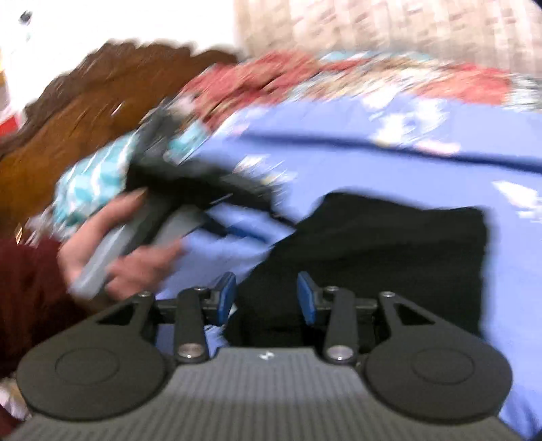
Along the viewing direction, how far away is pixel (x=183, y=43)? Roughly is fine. Estimated at 107 cm.
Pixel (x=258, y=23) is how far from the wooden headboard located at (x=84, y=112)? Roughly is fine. Roughly 111 cm in a straight line.
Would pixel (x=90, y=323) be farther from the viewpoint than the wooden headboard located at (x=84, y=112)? No
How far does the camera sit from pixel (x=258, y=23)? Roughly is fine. 122 cm, roughly.
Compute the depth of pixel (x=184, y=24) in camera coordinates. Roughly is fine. The camera is 104 cm from pixel (x=184, y=24).
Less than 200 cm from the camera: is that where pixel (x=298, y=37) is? Yes
